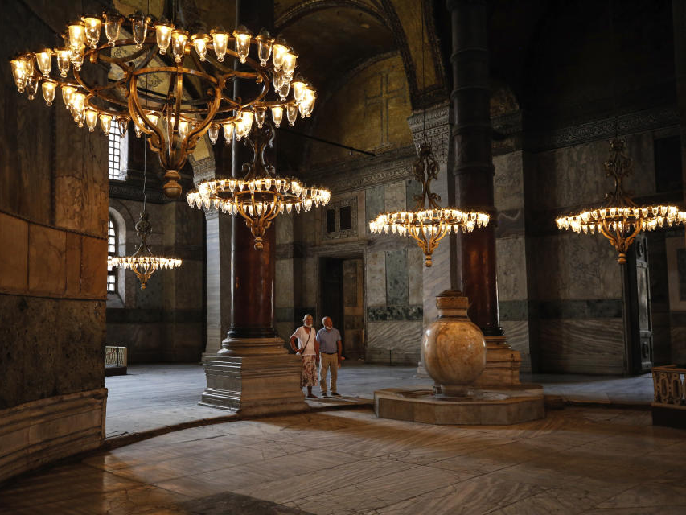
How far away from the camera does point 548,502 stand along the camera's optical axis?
4352mm

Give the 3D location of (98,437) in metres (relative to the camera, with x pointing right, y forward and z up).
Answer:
(-2.37, 6.20, -1.74)

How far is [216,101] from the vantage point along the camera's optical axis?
204 inches

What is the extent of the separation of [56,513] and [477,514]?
2752 mm

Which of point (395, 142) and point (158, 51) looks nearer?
point (158, 51)

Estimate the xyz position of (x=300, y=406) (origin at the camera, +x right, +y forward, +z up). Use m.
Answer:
(-0.57, 8.67, -2.01)

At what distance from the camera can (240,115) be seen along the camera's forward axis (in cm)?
596

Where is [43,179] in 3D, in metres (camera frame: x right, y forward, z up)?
(-2.68, 5.74, 0.70)

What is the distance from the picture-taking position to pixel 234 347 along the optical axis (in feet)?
28.5

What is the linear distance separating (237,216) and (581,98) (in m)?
9.28

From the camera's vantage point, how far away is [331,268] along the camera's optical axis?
65.4ft

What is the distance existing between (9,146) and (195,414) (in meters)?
4.21

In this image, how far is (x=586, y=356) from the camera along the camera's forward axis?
46.4 feet

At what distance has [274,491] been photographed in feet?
15.5

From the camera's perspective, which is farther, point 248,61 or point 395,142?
point 395,142

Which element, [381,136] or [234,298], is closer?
[234,298]

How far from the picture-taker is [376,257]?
1796cm

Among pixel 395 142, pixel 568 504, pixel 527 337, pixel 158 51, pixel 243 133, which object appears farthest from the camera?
pixel 395 142

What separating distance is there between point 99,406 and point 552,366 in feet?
36.3

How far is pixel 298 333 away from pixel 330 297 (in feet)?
32.5

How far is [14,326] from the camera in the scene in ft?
16.9

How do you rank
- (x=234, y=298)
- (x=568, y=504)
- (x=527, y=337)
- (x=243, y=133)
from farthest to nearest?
(x=527, y=337)
(x=234, y=298)
(x=243, y=133)
(x=568, y=504)

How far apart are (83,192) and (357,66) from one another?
1363cm
